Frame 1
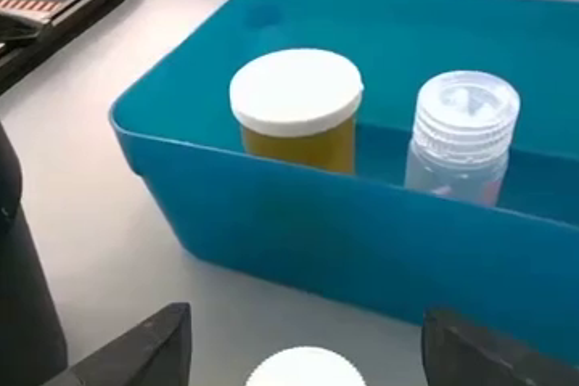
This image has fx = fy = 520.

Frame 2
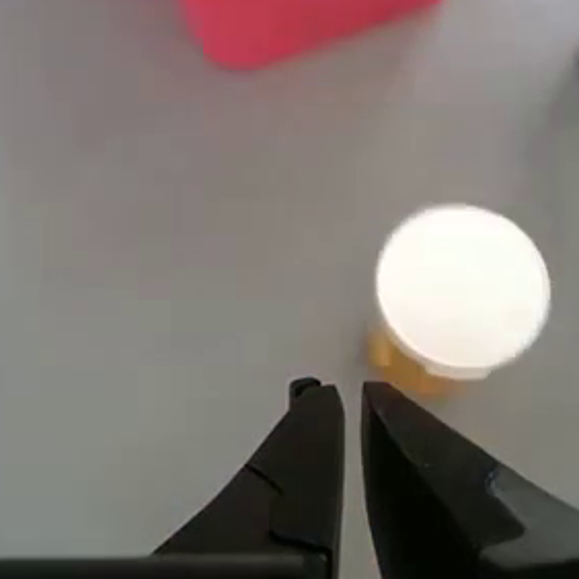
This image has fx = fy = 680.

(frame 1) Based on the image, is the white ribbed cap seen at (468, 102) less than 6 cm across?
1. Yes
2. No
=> 1.
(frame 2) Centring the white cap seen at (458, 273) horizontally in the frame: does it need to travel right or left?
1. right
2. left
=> 2.
